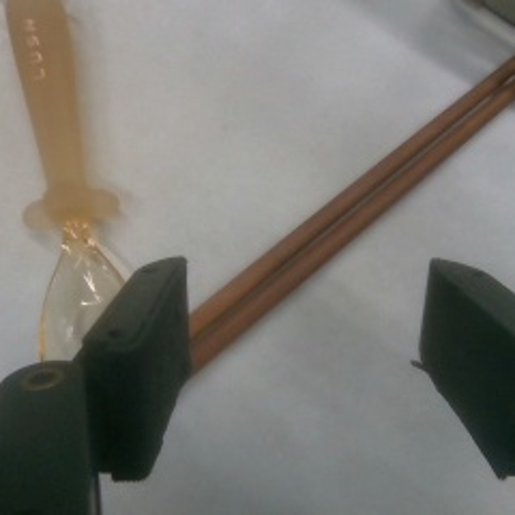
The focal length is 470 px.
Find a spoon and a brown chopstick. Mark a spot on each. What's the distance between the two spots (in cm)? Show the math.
Spoon: pixel (76, 204), depth ≈ 13.5 cm
Brown chopstick: pixel (237, 305), depth ≈ 14.1 cm
Gap across the image ≈ 5.5 cm
Depth gap = 14.1 - 13.5 = 0.6 cm
Distance = √(gap across the image² + depth gap²) = √(5.5² + 0.6²) = 5.5 cm
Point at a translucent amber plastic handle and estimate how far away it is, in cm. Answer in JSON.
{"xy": [48, 41], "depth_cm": 13.9}
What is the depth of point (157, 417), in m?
0.075
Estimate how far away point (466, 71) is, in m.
0.158
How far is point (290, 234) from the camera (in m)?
0.145
